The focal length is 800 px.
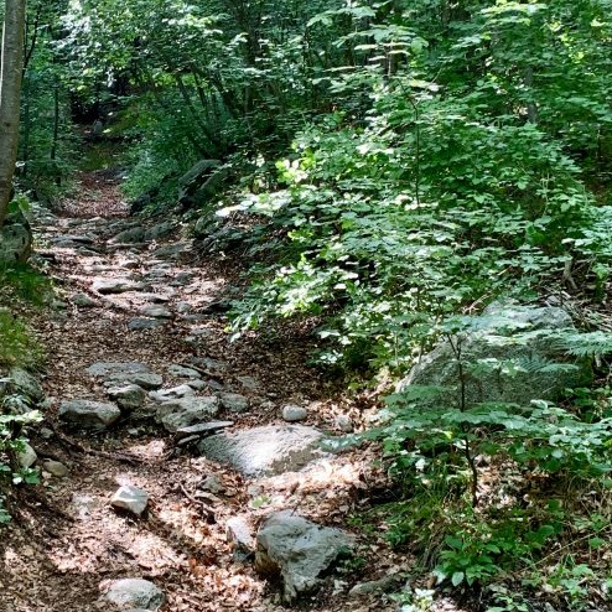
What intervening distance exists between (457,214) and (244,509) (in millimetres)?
2552

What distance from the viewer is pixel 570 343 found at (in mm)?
4686

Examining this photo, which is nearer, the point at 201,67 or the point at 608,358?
the point at 608,358

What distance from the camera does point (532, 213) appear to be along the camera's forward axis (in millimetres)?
6670

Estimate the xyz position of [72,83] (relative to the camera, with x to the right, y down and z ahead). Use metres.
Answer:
(-4.33, -4.11, 14.53)

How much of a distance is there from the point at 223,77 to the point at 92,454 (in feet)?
21.5

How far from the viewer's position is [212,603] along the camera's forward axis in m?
4.64

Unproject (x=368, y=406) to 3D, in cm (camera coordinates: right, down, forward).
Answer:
(45, 78, 627)

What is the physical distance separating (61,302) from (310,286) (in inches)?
156

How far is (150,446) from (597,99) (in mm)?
4760

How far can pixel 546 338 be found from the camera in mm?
5130

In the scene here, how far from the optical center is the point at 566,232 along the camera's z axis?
6.24 metres

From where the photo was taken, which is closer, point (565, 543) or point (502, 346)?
point (565, 543)

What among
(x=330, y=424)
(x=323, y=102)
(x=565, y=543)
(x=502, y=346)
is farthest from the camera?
(x=323, y=102)

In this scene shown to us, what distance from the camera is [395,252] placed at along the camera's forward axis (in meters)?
5.00

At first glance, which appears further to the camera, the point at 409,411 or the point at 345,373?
the point at 345,373

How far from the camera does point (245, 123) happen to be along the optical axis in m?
11.6

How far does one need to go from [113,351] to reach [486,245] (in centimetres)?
372

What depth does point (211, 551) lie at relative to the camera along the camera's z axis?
5.08 metres

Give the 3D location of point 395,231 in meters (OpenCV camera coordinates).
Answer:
(0.53, -0.46, 5.18)

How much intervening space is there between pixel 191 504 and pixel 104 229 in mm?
9591

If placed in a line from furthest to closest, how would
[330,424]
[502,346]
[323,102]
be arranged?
[323,102] → [330,424] → [502,346]

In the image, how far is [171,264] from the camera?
37.6 ft
